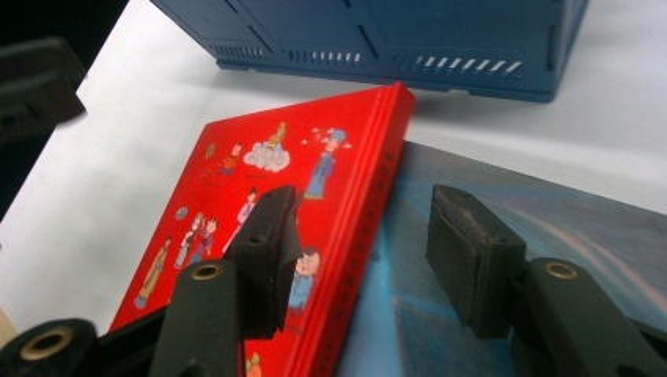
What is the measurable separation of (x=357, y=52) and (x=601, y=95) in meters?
0.116

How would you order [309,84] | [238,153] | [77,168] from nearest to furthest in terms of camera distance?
[238,153]
[309,84]
[77,168]

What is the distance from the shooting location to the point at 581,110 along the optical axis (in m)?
0.149

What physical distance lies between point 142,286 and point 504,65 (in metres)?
0.236

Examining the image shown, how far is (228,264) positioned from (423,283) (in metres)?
0.076

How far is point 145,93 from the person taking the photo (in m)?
0.340

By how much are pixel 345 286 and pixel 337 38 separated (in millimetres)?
132

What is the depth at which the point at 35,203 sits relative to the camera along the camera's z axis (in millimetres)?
371

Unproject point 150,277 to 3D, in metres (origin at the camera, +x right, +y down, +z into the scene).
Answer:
(-0.114, 0.055, 0.211)

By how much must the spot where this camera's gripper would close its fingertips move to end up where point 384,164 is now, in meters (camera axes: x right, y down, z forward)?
(0.010, -0.016, 0.016)

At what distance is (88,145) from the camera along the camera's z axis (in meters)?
0.360

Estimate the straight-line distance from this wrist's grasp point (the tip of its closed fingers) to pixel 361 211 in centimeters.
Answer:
1.0

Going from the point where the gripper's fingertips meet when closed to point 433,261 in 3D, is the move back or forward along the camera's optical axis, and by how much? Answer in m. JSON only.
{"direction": "back", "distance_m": 0.019}

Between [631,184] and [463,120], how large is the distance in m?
0.073

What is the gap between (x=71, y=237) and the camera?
31.2 centimetres

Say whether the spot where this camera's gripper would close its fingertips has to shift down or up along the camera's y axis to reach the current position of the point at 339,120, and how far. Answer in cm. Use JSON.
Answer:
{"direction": "up", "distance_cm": 3.7}

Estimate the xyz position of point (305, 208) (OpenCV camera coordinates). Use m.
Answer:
(-0.011, 0.008, 0.140)

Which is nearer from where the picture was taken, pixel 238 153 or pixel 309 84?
pixel 238 153

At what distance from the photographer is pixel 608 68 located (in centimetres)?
15.0

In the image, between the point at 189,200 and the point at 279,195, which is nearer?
the point at 279,195

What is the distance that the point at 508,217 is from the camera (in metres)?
0.115

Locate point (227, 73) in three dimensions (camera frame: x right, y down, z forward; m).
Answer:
(-0.089, -0.098, 0.286)

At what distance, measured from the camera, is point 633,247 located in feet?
0.322

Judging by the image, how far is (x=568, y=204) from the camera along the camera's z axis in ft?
0.356

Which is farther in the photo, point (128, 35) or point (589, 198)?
point (128, 35)

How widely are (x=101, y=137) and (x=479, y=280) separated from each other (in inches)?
15.62

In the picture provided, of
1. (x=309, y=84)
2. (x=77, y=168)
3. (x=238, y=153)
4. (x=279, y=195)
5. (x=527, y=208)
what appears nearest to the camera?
(x=279, y=195)
